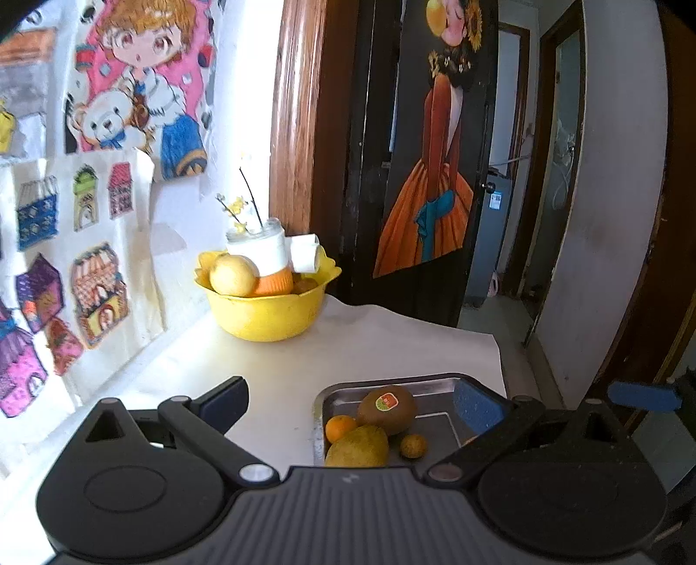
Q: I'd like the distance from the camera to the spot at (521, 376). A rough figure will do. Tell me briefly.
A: The spot at (521, 376) is at a depth of 56 inches.
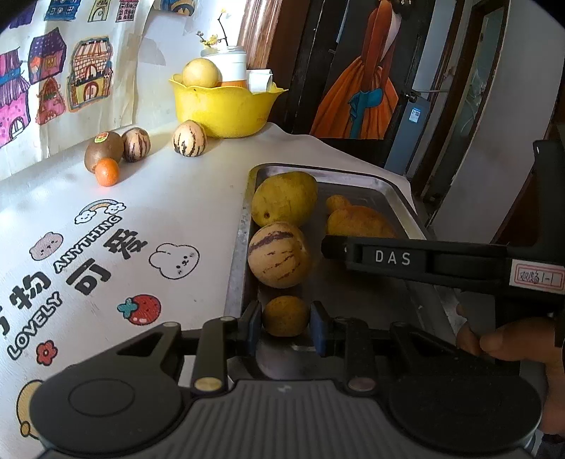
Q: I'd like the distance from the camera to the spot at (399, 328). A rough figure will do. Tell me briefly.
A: The spot at (399, 328) is at a depth of 4 inches.
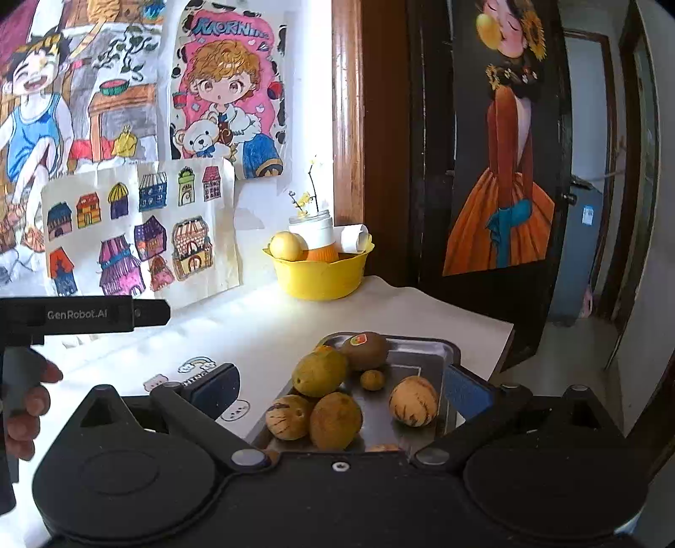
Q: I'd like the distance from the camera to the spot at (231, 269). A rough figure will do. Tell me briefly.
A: The spot at (231, 269) is at a depth of 23 inches.
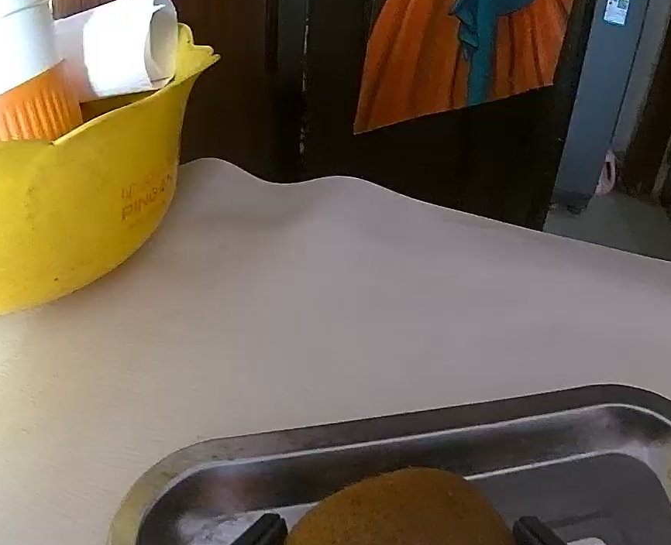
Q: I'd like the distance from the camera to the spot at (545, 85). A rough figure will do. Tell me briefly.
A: The spot at (545, 85) is at a depth of 40 inches.
